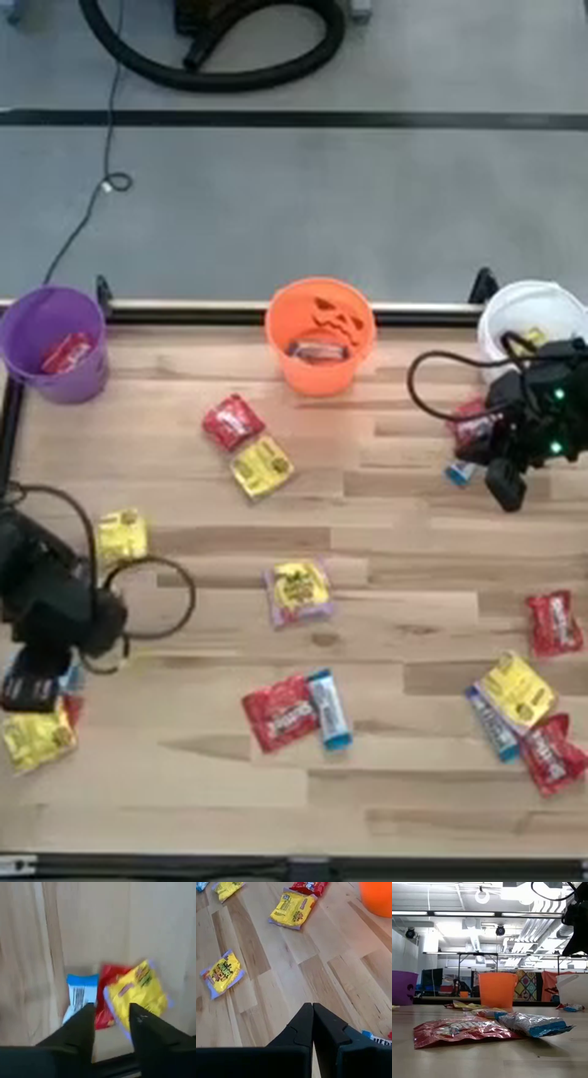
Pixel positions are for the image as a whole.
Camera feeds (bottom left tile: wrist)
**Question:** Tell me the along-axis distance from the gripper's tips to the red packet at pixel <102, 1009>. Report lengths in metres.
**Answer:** 0.091 meters

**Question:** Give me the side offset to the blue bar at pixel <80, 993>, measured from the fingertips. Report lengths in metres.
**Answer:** left: 0.028 meters

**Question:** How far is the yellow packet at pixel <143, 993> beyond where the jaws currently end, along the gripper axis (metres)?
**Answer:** 0.096 meters

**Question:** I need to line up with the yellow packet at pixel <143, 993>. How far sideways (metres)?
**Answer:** right: 0.044 meters

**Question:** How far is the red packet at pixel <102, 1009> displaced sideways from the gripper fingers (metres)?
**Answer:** left: 0.004 meters

